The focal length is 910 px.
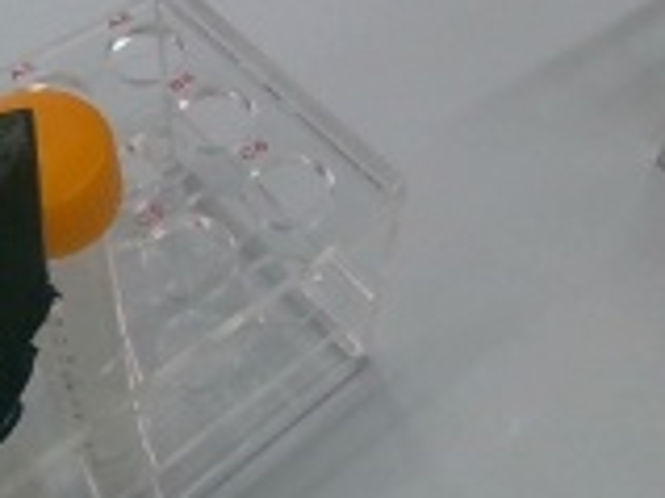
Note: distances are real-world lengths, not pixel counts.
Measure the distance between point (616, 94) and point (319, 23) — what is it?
0.10 m

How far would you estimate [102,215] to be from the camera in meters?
0.12

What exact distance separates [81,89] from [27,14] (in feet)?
0.42

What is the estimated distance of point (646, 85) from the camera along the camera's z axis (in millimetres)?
296

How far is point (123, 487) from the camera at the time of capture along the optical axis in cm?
19.1

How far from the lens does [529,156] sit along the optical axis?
0.28 metres

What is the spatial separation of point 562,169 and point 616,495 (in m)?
0.10

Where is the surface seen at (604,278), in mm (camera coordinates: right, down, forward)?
(74, 7, 255)

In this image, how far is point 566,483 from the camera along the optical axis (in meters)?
0.22

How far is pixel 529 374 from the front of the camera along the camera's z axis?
237mm

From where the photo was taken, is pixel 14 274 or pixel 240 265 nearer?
pixel 14 274

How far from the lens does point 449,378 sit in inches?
9.27

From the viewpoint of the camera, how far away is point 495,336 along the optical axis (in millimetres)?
243

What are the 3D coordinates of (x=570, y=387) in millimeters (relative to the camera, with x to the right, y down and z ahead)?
(59, 34, 236)

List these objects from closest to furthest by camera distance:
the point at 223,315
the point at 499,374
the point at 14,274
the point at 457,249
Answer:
the point at 14,274, the point at 223,315, the point at 499,374, the point at 457,249

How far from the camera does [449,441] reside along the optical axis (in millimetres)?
226

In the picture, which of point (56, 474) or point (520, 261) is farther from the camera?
point (520, 261)

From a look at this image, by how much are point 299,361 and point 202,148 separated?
0.208ft

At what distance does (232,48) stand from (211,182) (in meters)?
0.04

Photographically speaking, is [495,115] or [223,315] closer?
[223,315]

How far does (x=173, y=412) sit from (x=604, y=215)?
0.448 feet

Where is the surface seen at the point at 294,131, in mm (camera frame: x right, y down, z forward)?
(-8, -24, 184)

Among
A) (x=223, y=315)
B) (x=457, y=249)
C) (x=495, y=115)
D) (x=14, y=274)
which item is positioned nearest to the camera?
(x=14, y=274)
